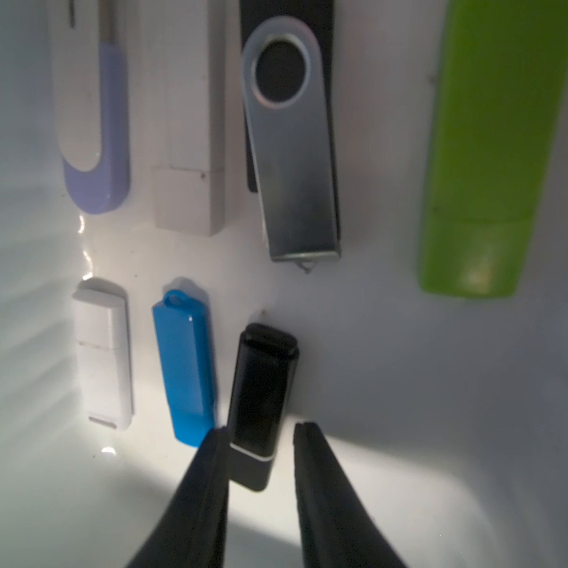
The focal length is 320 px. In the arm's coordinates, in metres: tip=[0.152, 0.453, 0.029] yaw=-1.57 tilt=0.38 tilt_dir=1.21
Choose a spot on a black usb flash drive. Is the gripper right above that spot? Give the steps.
Black usb flash drive: pixel (261, 389)
Where the gripper would land: (261, 443)
Gap right in the image ≈ 0.000 m
Gap up in the image ≈ 0.019 m
Image right, in the arm's axes = (cos(yaw), sin(yaw)) = (cos(-1.57), sin(-1.57)) = (0.001, -1.000)
Image up, in the arm's axes = (-sin(yaw), cos(yaw)) = (1.000, 0.001)
Move = gap right × image right + gap up × image up = 0.000 × (0.001, -1.000) + 0.019 × (1.000, 0.001) = (0.019, 0.000) m
New position = tip + move = (0.152, 0.453) + (0.019, 0.000) = (0.171, 0.453) m
Distance to move = √(0.019² + 0.000²) = 0.019 m
Lined up (within 0.02 m)? 0.019 < 0.02, so yes
